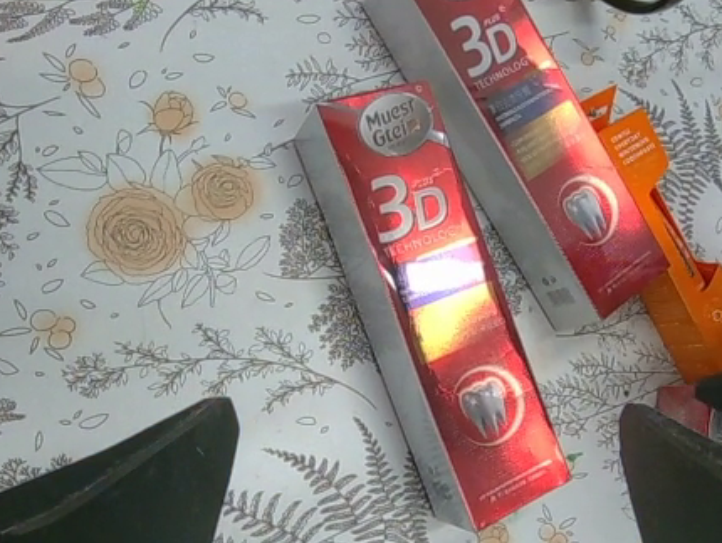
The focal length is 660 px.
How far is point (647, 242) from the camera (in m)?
0.335
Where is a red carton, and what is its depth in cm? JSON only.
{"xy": [375, 155], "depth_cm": 28.1}
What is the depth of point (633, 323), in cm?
37.8
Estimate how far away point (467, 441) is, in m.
0.286
